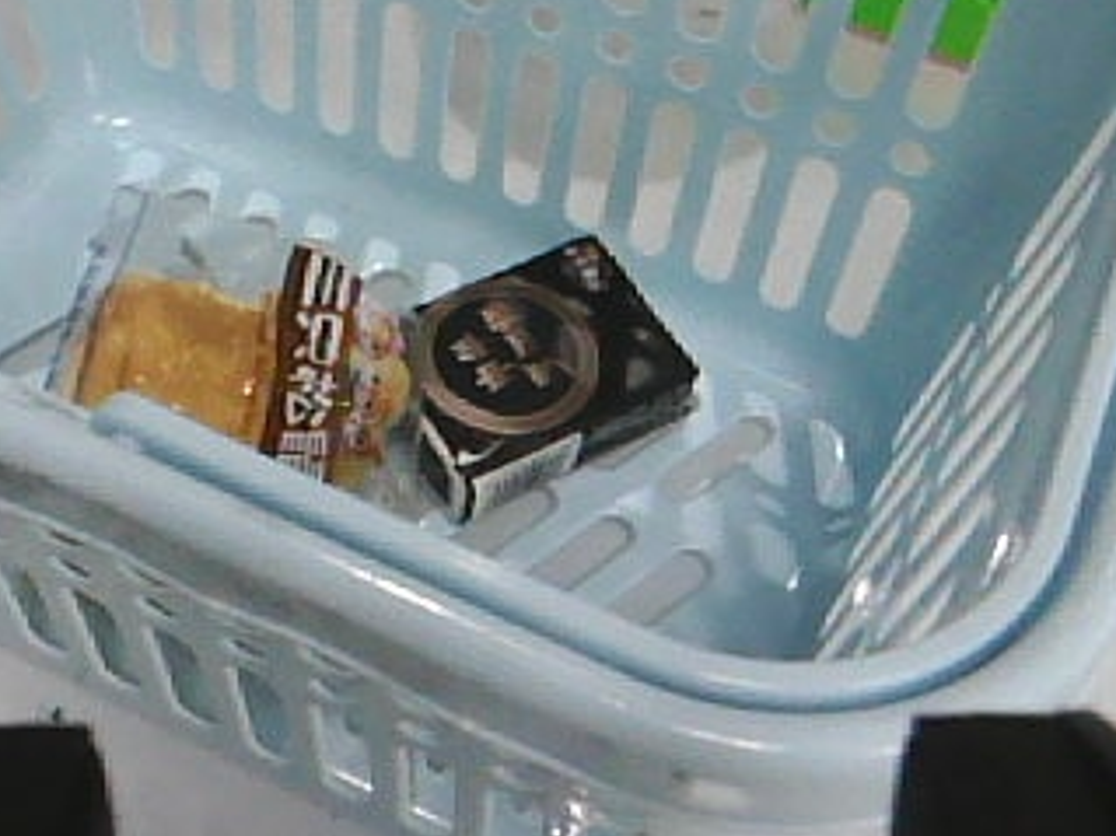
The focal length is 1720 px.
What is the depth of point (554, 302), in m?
0.45
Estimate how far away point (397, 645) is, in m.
0.23
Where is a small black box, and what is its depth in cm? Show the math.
Location: (551, 362)
Opposite edges: (490, 277), (579, 459)
Span in pixels = √((579 − 490)² + (459 − 277)²) = 203 px
Physical span ≈ 5.4 cm
Depth = focal length × physical span / span in pixels = 1720 × 5.4 / 203 = 45.8 cm
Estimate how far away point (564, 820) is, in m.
0.32
